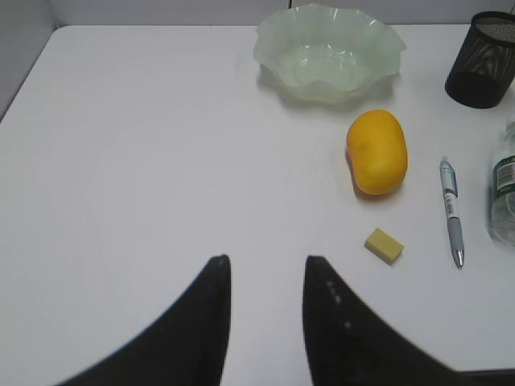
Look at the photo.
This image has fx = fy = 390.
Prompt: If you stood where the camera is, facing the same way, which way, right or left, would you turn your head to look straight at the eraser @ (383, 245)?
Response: Right.

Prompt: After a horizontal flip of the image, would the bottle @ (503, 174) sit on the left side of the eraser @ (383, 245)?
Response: Yes.

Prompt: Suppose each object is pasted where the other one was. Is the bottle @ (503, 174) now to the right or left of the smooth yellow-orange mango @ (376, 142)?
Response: Left.

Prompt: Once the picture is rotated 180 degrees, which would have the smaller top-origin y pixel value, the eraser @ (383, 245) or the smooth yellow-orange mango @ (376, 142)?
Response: The eraser.

